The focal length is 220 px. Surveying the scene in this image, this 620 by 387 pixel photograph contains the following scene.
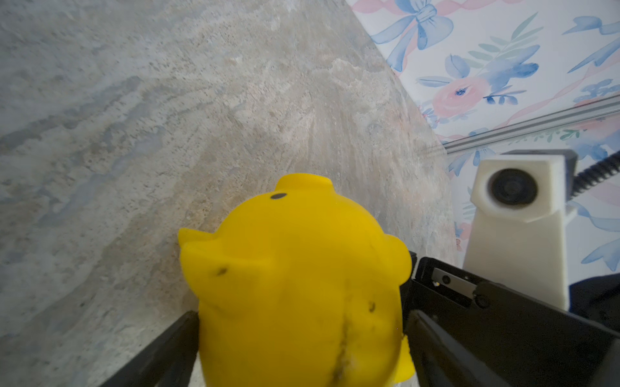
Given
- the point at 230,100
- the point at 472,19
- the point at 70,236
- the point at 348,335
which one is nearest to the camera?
the point at 348,335

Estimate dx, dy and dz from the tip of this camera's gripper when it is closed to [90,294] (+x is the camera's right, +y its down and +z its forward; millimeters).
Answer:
(-98, -9, 3)

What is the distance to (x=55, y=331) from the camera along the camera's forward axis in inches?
3.53

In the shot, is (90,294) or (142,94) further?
(142,94)

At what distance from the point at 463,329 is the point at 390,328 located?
3.26 inches

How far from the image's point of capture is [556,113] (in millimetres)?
570

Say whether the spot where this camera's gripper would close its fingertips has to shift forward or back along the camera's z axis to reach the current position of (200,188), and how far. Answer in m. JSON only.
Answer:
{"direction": "forward", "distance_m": 0.043}

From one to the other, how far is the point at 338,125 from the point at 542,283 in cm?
21.2

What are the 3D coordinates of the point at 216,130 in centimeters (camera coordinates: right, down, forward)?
(-6.2, -4.4, 15.1)

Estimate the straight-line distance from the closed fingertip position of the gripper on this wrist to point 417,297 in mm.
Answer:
109

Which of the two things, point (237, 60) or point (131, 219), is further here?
point (237, 60)

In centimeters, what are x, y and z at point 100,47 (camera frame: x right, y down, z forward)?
(-10.6, -7.3, 11.2)

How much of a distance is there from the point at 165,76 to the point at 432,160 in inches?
23.97

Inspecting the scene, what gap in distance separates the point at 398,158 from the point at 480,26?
0.861 ft

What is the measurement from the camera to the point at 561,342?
0.099m

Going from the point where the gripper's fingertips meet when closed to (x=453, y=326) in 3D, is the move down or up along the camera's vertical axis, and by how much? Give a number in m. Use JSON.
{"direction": "down", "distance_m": 0.026}

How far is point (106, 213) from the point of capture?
0.105 metres

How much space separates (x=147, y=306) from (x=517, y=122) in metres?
0.892

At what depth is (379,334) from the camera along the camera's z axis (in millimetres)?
82

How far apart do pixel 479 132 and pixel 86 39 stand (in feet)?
2.849

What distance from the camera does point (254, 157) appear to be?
17.1cm

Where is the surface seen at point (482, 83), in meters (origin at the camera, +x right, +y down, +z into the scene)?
(0.411, -0.248, 0.502)

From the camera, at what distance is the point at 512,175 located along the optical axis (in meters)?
0.114

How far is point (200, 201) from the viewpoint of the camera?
0.137m

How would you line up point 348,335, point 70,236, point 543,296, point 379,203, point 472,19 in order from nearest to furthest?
point 348,335, point 70,236, point 543,296, point 379,203, point 472,19

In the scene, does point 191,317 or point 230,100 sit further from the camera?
point 230,100

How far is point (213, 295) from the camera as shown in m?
0.076
